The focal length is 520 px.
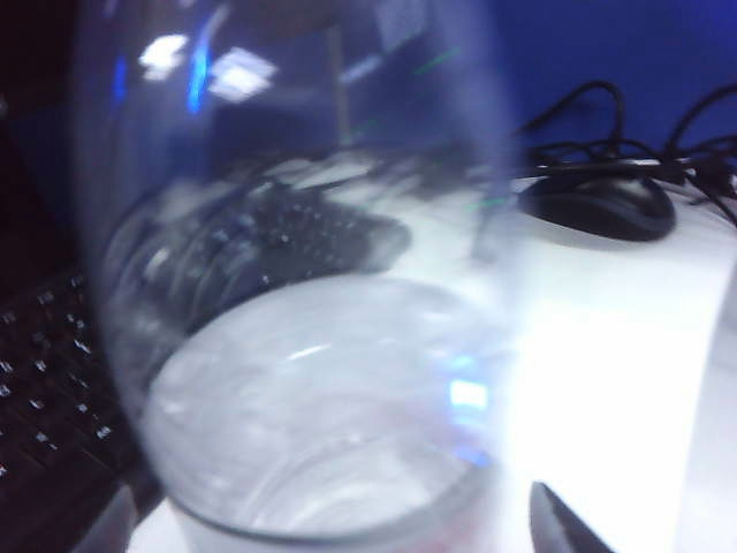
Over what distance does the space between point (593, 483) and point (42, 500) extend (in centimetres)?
21.4

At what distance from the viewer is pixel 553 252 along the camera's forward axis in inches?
14.46

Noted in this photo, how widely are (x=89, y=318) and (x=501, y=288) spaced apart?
23.8cm

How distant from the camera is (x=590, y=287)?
32.9 centimetres

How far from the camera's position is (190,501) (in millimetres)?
210

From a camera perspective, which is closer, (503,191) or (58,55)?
(58,55)

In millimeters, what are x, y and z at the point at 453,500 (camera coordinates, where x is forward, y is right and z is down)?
(209, 30, 89)

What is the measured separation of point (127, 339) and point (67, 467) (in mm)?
76

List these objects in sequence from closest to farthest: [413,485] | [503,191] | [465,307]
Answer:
1. [413,485]
2. [465,307]
3. [503,191]

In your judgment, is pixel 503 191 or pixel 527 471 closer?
pixel 527 471

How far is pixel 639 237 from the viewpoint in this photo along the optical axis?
36.5 cm

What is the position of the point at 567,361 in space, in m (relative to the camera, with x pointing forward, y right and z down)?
(0.274, 0.099, 0.044)

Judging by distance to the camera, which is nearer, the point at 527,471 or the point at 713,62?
the point at 527,471

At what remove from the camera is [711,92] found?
0.504 m

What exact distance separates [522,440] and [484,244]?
175mm

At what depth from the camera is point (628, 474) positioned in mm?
215

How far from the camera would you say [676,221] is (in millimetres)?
394

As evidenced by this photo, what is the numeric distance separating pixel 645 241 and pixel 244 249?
0.275m

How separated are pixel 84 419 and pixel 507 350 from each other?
205 millimetres

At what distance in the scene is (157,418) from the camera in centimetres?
23.3

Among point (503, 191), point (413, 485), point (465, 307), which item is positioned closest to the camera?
point (413, 485)

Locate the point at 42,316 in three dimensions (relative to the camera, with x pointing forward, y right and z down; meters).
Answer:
(0.277, -0.177, 0.020)

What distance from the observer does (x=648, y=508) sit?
0.662 ft
